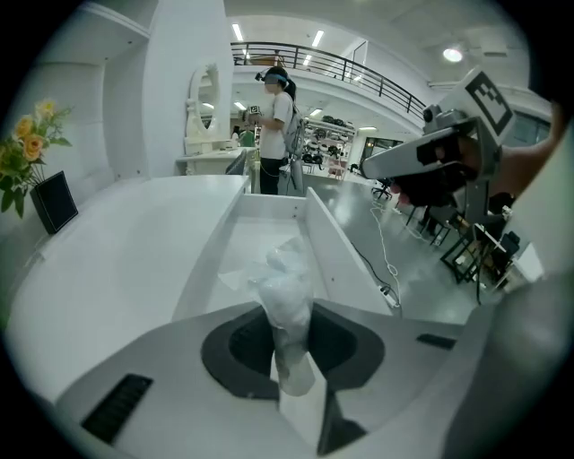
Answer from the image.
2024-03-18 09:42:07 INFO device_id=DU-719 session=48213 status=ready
Question: In this image, which is closer: the open white desk drawer at pixel (255, 239) or the person at pixel (273, 125)?
Answer: open white desk drawer

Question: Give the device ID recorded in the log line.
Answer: DU-719

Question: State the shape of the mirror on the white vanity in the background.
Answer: Oval with an ornate frame

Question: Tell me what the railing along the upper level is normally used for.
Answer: Keeping people from falling

Question: Estimate depth: the spot at pixel (391, 270). (in inches) Leave out the unit.
Answer: 44.8

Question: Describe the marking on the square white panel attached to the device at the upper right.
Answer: A black-and-white blocky marker pattern

